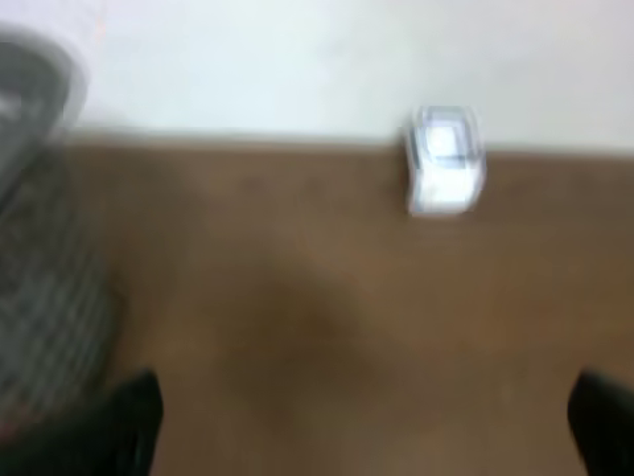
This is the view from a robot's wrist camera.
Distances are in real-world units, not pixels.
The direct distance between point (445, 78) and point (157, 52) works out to 37.6 cm.
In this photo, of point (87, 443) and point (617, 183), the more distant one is point (617, 183).
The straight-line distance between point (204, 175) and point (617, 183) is 66.2 cm.
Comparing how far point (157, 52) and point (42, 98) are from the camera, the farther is point (157, 52).
